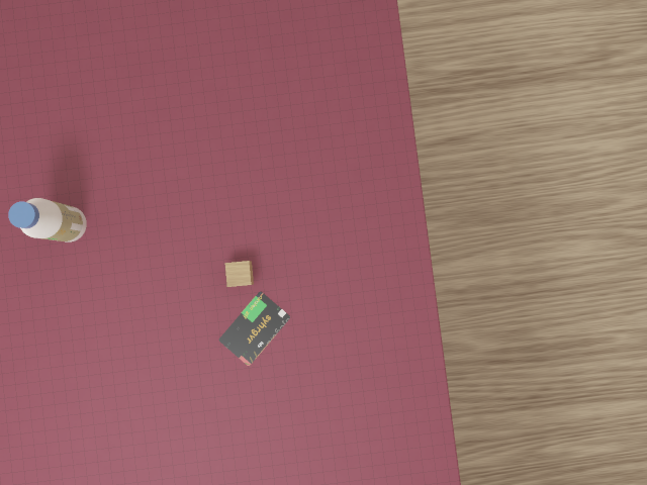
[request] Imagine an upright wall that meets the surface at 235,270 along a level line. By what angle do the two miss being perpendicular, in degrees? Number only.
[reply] 0
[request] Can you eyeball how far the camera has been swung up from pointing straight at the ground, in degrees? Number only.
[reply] 3
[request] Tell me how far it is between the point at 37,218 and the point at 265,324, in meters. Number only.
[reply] 0.312
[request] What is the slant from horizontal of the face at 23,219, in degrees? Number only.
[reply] 1
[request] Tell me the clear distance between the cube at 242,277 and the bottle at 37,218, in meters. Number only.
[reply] 0.196
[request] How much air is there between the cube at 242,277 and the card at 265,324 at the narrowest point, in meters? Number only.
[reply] 0.012
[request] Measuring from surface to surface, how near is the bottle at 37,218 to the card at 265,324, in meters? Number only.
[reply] 0.229
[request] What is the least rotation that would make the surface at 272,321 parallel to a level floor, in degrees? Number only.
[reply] 0
